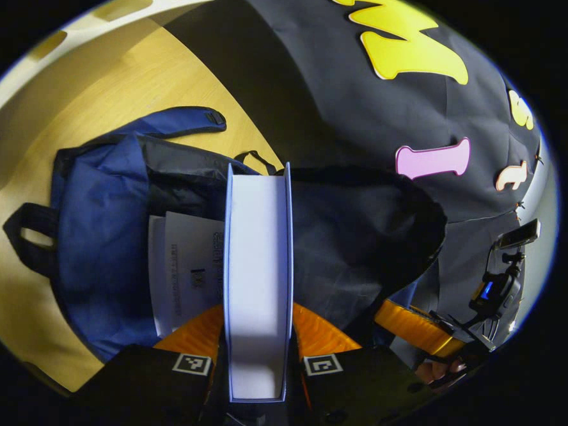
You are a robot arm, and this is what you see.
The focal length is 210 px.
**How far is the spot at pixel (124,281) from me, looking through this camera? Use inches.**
5.1 inches

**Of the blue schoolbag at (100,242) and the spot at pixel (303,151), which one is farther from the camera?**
the spot at pixel (303,151)

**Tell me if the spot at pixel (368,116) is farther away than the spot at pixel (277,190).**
yes

